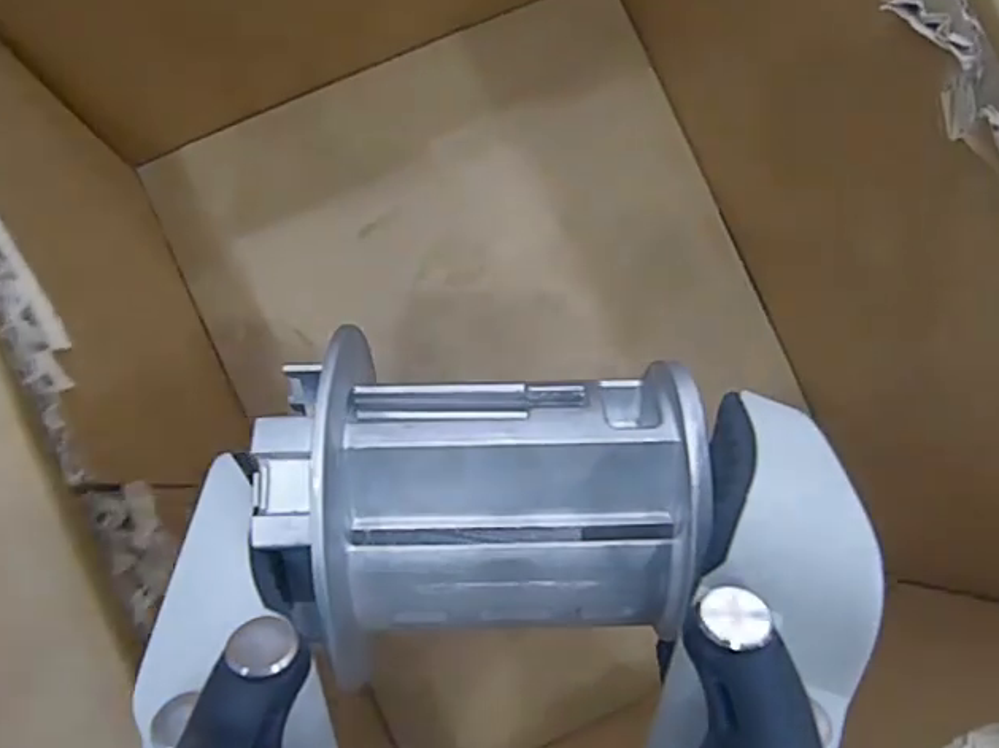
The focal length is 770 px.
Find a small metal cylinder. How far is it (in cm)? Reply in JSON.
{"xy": [432, 502], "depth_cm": 10.4}
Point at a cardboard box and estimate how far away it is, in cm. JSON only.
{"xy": [955, 18], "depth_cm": 17.3}
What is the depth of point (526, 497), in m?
0.10
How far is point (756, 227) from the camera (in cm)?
30.1
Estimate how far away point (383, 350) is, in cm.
30.9
